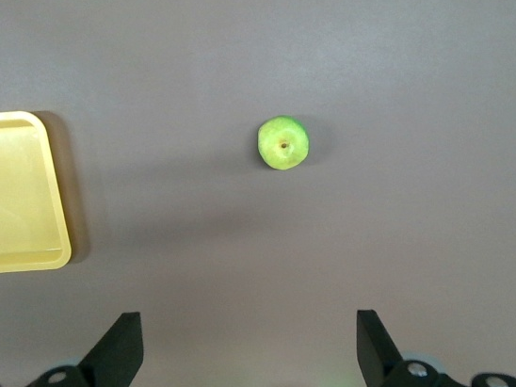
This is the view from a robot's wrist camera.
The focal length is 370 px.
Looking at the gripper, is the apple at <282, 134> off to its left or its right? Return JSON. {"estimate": "right"}
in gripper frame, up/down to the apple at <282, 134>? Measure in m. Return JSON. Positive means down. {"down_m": -0.090}
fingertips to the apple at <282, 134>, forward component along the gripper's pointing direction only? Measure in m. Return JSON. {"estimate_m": 0.363}
